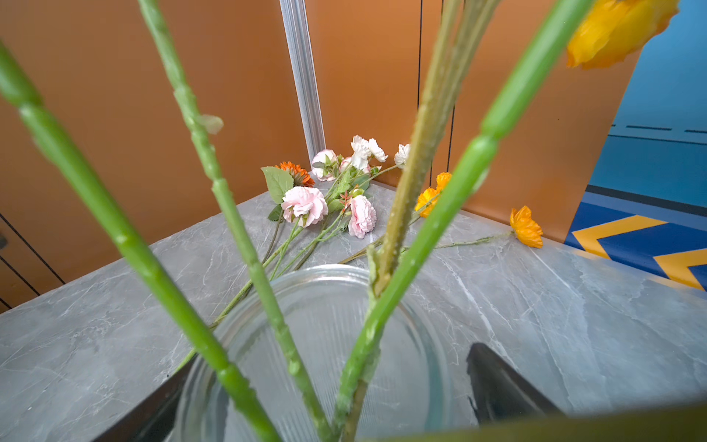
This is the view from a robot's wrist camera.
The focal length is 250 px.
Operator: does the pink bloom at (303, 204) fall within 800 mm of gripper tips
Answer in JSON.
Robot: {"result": true}
